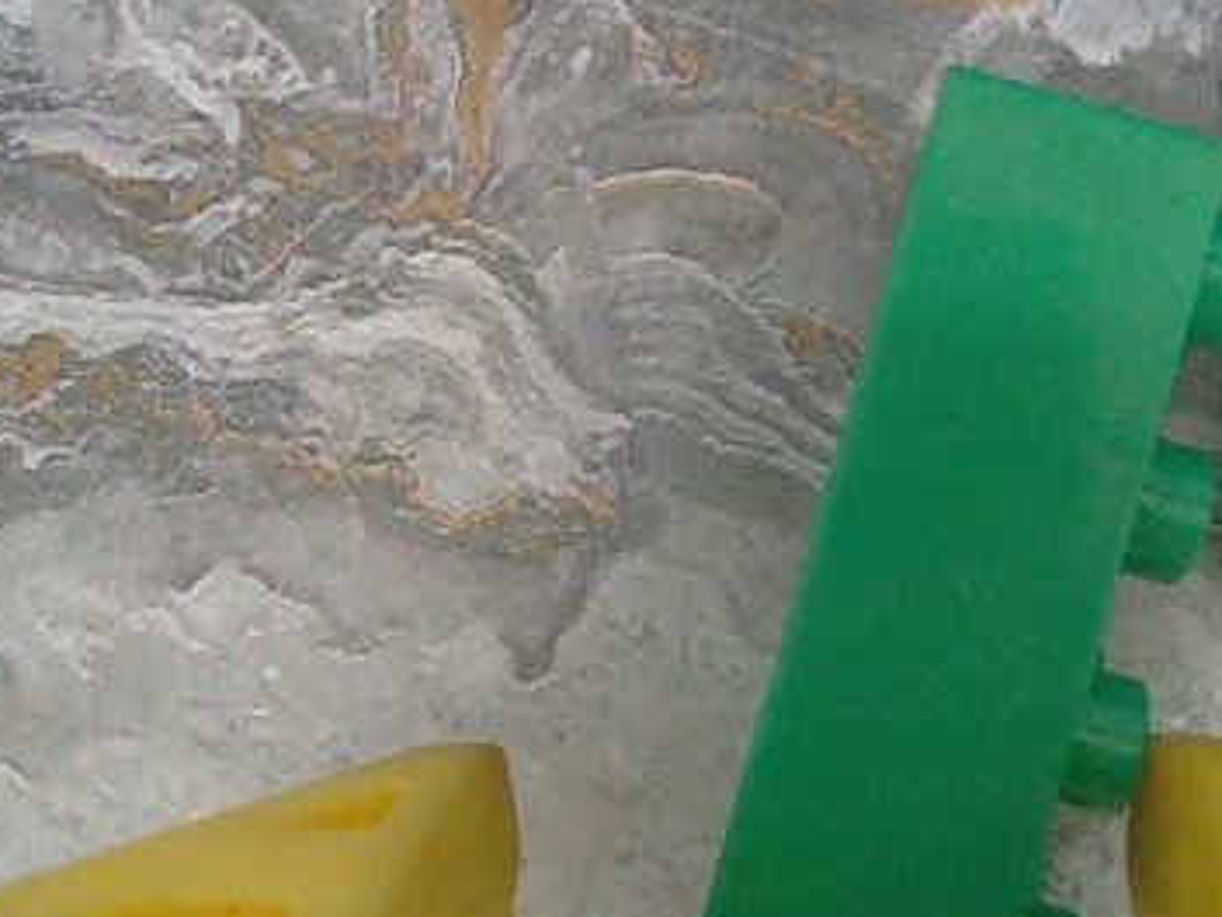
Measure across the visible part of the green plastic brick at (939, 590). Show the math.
Real size ≈ 1.8 cm
Opposite edges: (810, 553), (1100, 636)
Size in pixels = √((1100 − 810)² + (636 − 553)²) = 302 px
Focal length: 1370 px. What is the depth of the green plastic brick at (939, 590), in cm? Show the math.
Depth = focal length × real size / size in pixels = 1370 × 1.8 / 302 = 8.2 cm
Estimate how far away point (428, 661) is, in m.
0.117
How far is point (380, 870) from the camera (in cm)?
7.1
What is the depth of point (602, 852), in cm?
11.5
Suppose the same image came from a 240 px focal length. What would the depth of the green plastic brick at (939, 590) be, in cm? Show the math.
Depth = focal length × real size / size in pixels = 240 × 1.8 / 302 = 1.4 cm
